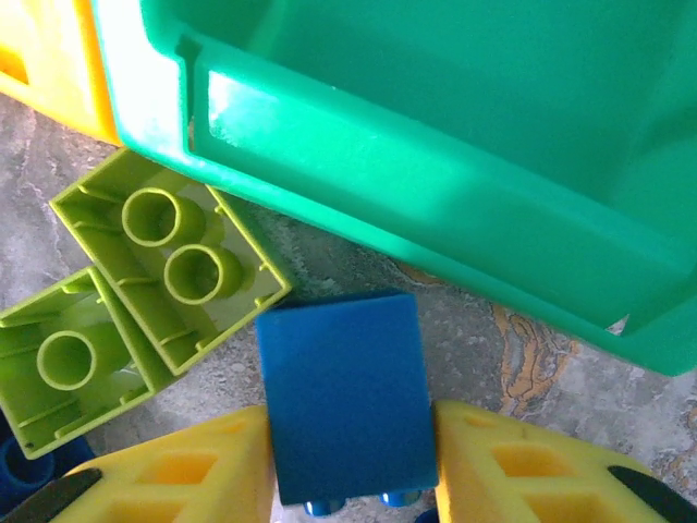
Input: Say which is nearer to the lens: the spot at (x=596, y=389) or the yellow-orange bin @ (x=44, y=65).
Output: the yellow-orange bin @ (x=44, y=65)
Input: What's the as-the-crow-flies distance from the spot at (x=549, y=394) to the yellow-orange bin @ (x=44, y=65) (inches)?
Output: 5 inches
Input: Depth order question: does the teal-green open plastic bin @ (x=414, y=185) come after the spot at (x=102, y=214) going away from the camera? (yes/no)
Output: no
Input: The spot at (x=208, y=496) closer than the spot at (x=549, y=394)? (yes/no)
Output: yes
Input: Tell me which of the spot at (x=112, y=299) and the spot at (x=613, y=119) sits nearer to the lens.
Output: the spot at (x=112, y=299)
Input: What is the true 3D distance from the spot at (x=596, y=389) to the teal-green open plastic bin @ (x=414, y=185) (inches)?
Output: 3 inches
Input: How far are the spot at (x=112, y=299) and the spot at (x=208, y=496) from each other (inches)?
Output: 2 inches
